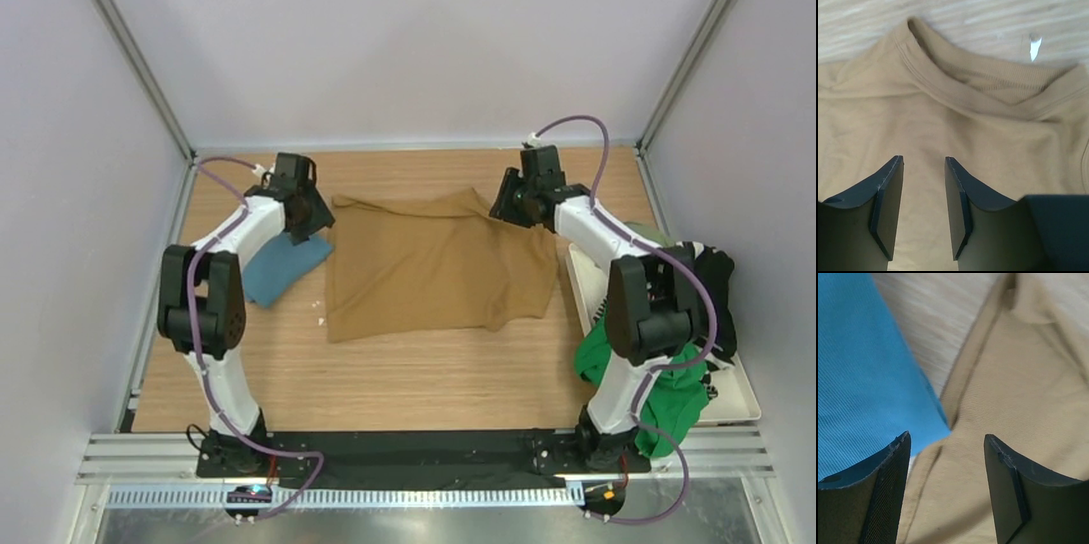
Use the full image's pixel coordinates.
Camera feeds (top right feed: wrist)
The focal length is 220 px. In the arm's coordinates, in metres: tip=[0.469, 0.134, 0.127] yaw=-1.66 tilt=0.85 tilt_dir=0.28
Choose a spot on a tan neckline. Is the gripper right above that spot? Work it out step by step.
Tan neckline: pixel (971, 96)
Spot straight below the gripper: (961, 142)
Gap right in the picture ≈ 0.010 m
Gap up in the picture ≈ 0.051 m
Picture right, in the arm's axes = (cos(yaw), sin(yaw)) = (cos(-1.66), sin(-1.66)) = (-0.089, -0.996)
Picture up, in the arm's axes = (-sin(yaw), cos(yaw)) = (0.996, -0.089)
Move = gap right × picture right + gap up × picture up = 0.010 × (-0.089, -0.996) + 0.051 × (0.996, -0.089) = (0.050, -0.014) m
Goal = tip + move = (0.469, 0.134) + (0.050, -0.014) = (0.519, 0.120) m
Distance to move = √(0.050² + (-0.014)²) = 0.052 m
Lined up (within 0.02 m)? 0.052 ≥ 0.02, so no
